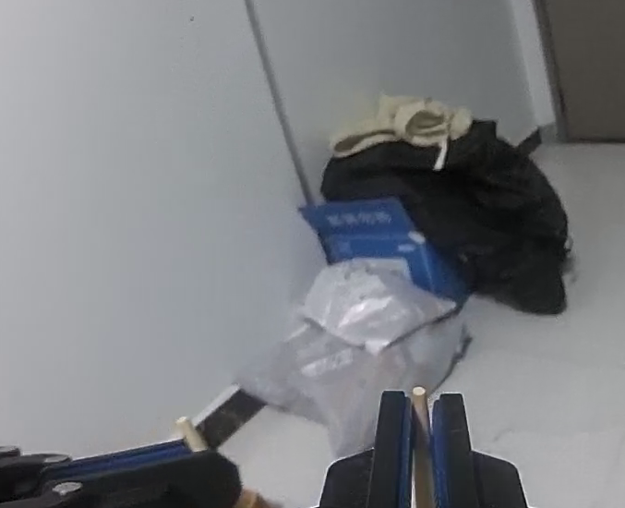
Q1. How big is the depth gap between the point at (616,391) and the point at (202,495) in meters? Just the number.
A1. 0.81

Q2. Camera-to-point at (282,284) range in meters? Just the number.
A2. 1.35

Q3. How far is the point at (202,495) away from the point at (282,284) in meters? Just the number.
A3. 1.21

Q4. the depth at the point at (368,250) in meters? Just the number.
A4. 1.33

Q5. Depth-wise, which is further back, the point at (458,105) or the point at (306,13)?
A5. point at (458,105)

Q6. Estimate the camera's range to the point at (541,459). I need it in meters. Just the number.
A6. 0.88

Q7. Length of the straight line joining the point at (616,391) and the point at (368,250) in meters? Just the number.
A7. 0.64

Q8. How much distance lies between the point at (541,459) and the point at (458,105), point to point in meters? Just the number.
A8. 1.31

